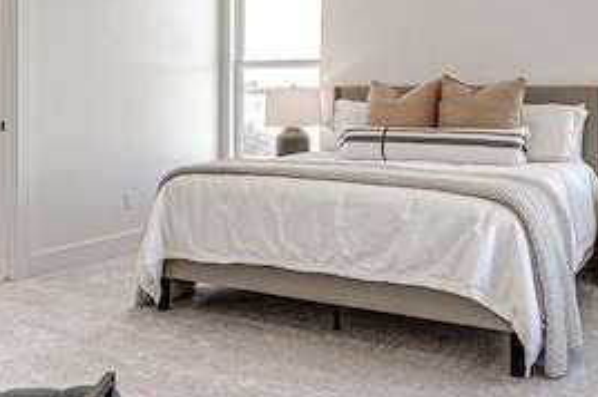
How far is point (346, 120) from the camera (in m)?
5.168
